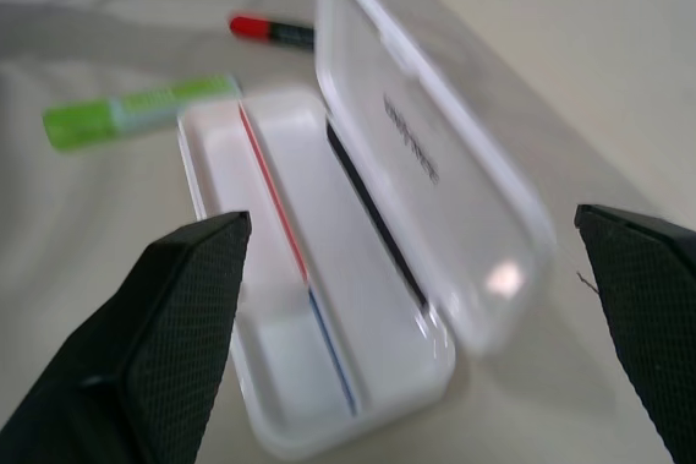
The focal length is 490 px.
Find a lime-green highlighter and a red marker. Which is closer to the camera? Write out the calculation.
Lime-green highlighter: at (80, 124), depth ≈ 25.8 cm
Red marker: at (264, 31), depth ≈ 34.5 cm
Comparison: 25.8 < 34.5
Closer to the camera: lime-green highlighter
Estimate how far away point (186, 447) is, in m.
0.068
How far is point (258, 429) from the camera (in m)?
0.177
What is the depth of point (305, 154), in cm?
28.0
